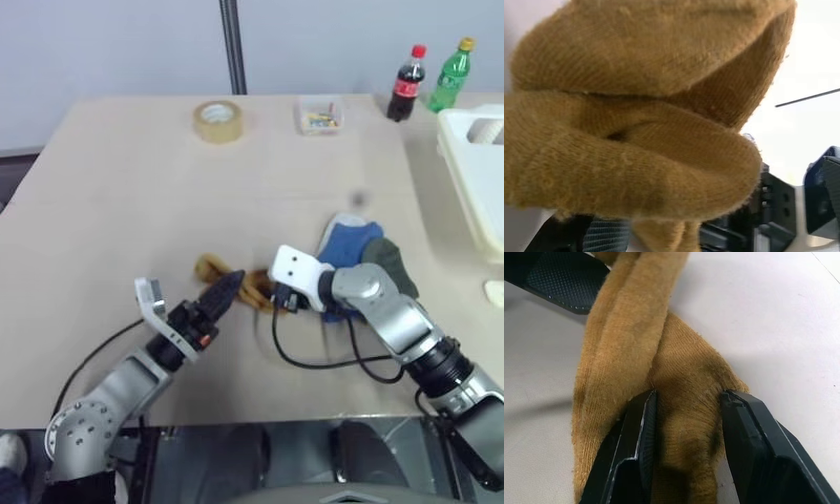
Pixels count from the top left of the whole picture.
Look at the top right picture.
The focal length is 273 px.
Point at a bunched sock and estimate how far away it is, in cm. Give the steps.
Location: (637, 116)
Edge pixels: (510, 74), (743, 125)
Apparent size = sqrt((743 - 510)^2 + (125 - 74)^2) = 239 px
Real size: about 6.3 cm
Distance = focal length * real size / apparent size = 273 * 6.3 / 239 = 7.2 cm
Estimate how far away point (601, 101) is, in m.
0.068
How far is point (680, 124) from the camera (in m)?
0.071
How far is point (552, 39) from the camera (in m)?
0.061
